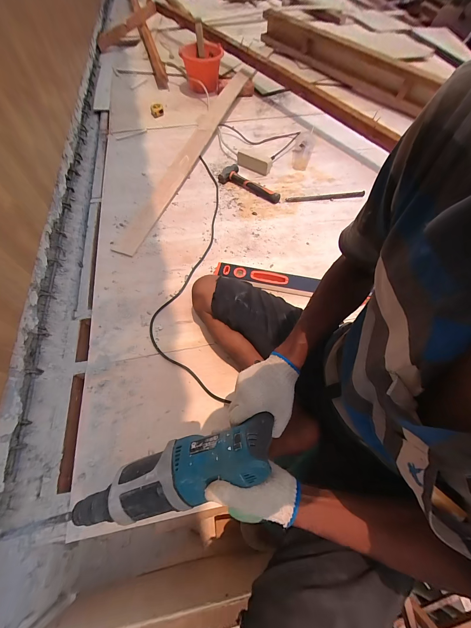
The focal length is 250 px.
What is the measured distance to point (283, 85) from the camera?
1313 mm

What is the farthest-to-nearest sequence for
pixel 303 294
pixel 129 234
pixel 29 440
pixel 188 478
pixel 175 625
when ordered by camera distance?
1. pixel 129 234
2. pixel 303 294
3. pixel 29 440
4. pixel 175 625
5. pixel 188 478

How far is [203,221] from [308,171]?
1.779 feet

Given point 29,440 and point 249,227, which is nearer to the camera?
point 29,440

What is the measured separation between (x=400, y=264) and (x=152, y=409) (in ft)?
2.00

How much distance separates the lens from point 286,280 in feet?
2.60

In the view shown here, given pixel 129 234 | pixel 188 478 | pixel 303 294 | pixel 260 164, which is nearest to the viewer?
pixel 188 478

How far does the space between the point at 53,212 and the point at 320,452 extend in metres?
0.95

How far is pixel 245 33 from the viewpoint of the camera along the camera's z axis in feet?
4.25

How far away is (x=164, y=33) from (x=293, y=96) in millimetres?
683

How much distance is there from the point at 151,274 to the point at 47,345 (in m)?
0.35

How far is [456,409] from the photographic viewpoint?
21.4cm

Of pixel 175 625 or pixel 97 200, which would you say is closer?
pixel 175 625

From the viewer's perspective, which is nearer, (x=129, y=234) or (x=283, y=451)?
(x=283, y=451)

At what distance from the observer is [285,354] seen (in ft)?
1.51

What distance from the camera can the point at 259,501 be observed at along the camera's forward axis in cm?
35.0

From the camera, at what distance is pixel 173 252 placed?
0.87 metres

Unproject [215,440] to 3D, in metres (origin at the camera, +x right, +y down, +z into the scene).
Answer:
(-0.031, 0.197, 0.387)

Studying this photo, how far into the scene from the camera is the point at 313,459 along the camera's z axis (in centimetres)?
50.6

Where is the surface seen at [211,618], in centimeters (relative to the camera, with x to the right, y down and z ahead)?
(-4.4, 56.5, 45.8)

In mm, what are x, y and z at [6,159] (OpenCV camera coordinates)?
(-520, -352, 561)

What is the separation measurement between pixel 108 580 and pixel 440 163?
1.05 m

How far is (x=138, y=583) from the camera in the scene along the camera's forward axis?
60.7 cm
